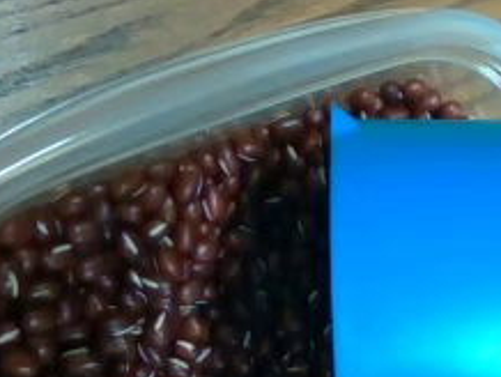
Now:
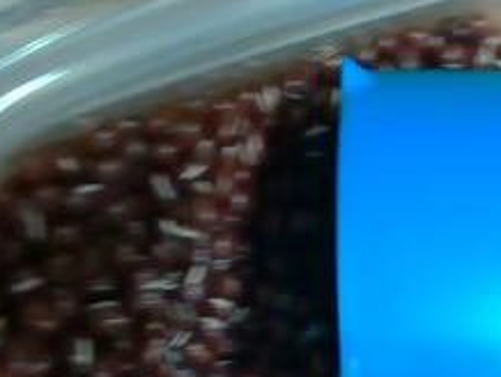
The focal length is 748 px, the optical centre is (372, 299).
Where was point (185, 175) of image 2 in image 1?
[153, 232]
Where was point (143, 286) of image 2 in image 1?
[115, 332]
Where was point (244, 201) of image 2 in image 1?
[207, 252]
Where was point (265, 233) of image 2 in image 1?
[228, 279]
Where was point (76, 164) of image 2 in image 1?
[52, 227]
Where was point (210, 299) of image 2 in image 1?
[176, 342]
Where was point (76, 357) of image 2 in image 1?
out of view
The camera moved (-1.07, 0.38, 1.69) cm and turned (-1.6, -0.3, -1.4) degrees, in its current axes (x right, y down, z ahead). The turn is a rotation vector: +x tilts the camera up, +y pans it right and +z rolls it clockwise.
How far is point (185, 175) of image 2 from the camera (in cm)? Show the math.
Match in image 1: (153, 232)
Lens distortion: small
Without the rotation = (153, 232) rotated by (1.6, 0.3, 1.4) degrees = (159, 206)
Disparity in y = 206 - 175 = 31 px
Pixels from centre = 206 - 299 = -93 px
Depth = (focal length * move down - pixels from centre * move ahead) / disparity = (748 * 0.38 - (-93) * 1.69) / 31 = (284.24 - (-157.17)) / 31 = 441.41 / 31 = 14.2 cm
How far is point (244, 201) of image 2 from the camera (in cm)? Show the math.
Match in image 1: (207, 252)
Lens distortion: small
Without the rotation = (207, 252) rotated by (1.6, 0.3, 1.4) degrees = (212, 227)
Disparity in x = 212 - 244 = -32 px
Pixels from centre = 212 - 372 = -160 px
Depth = (focal length * move right - pixels from centre * move ahead) / disparity = (748 * (-1.07) - (-160) * 1.69) / (-32) = (-800.36 - (-270.4)) / (-32) = -529.96 / (-32) = 16.6 cm
